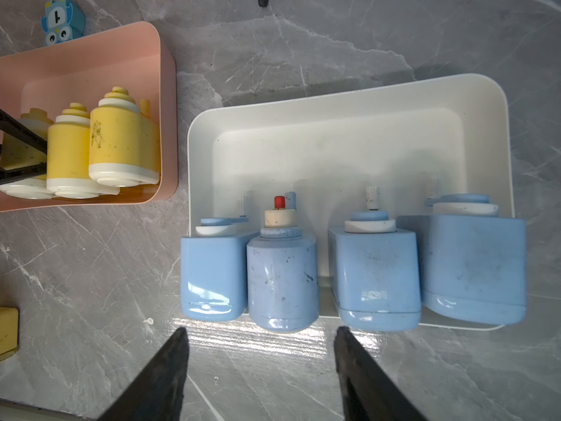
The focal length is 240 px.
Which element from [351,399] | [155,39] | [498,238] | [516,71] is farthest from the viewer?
[155,39]

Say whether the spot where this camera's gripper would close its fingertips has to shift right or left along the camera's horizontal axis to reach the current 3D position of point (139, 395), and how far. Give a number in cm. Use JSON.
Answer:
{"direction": "left", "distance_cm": 3.1}

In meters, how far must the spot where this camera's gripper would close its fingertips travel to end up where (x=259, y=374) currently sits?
0.202

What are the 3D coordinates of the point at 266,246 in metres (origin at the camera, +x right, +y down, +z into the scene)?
(-0.011, 0.024, 0.169)

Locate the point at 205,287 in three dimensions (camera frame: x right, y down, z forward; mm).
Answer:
(-60, 56, 183)

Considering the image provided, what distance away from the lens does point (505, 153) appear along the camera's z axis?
19.4 cm

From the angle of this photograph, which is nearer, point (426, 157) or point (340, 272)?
point (340, 272)

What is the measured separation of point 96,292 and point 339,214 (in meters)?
0.317

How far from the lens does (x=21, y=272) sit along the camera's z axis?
309 millimetres

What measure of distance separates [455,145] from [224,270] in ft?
0.777

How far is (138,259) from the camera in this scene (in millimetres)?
283

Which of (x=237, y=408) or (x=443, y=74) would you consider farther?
(x=237, y=408)

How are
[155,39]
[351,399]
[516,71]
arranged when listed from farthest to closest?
[155,39]
[516,71]
[351,399]

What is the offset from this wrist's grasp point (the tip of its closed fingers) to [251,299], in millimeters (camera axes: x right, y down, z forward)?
(-15, 13, 80)

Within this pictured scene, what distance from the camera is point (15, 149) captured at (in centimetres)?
20.6

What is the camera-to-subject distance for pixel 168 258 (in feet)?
0.909

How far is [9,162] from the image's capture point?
8.05 inches

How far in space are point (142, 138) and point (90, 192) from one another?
2.76 inches

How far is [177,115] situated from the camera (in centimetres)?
27.9

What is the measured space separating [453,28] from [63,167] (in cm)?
38.9

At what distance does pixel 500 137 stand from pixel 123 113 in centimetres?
31.4

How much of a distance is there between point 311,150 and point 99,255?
295 millimetres

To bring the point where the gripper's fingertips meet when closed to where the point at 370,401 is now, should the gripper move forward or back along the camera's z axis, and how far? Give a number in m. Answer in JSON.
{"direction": "back", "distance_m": 0.027}

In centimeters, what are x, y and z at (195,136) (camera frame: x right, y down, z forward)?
(-8.9, -7.2, 23.8)

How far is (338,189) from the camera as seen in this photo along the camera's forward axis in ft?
0.811

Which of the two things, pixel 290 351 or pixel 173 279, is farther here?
pixel 173 279

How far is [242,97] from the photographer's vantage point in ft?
0.878
